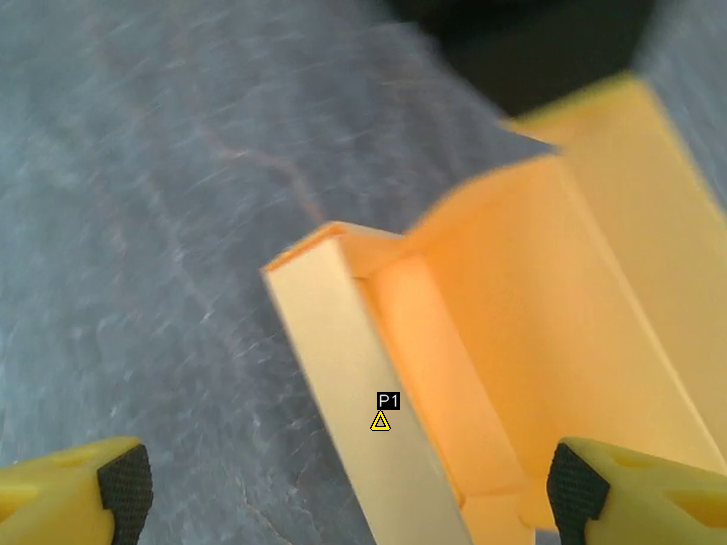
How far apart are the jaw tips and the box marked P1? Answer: 8.3 centimeters
